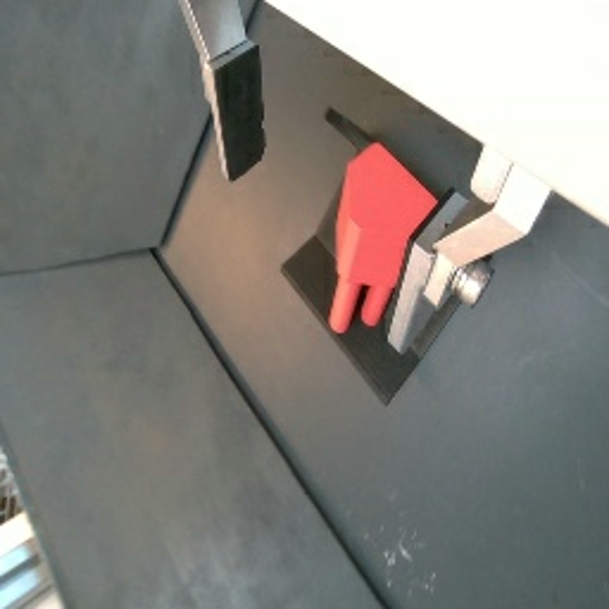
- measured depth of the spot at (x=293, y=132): 13.3 inches
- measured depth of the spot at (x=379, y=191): 8.4 inches
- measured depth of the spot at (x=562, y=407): 9.8 inches
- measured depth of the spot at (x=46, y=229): 16.3 inches
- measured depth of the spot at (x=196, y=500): 13.7 inches
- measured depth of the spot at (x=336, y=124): 9.6 inches
